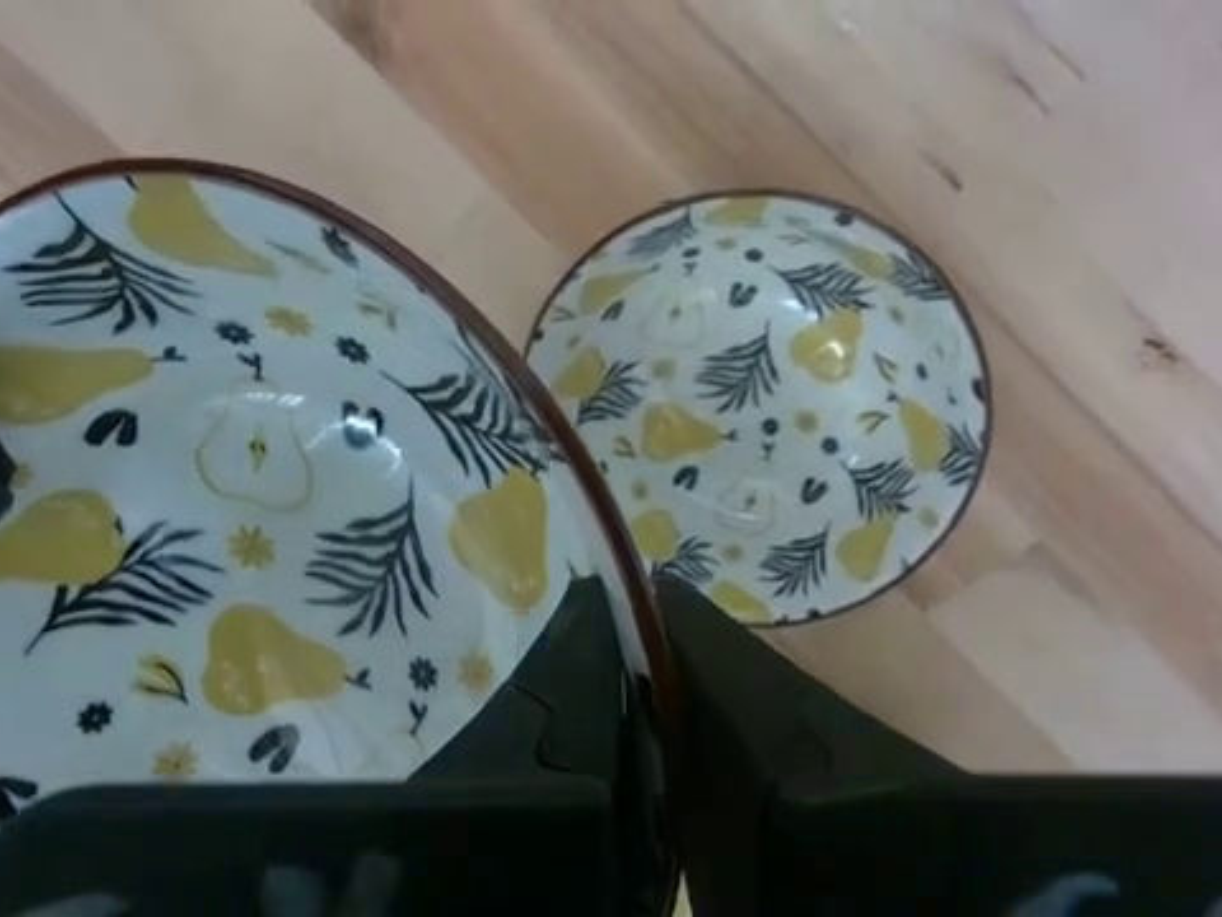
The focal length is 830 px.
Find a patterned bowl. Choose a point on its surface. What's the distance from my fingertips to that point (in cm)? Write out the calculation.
Where the fingertips would meet: pixel (634, 605), depth ≈ 10.9 cm
Patterned bowl: pixel (757, 355), depth ≈ 25.2 cm
Ahead = object depth - fingertip depth = 25.2 - 10.9 = 14.3 cm
Right of the fingertips ≈ 5.1 cm
Down from the fingertips ≈ -5.1 cm
Total distance = √(ahead² + right² + down²) = √(14.3² + 5.1² + (-5.1)²) = 16.0 cm
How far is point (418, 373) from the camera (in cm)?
11.5
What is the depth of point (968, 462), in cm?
20.3
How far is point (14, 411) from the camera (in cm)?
12.8
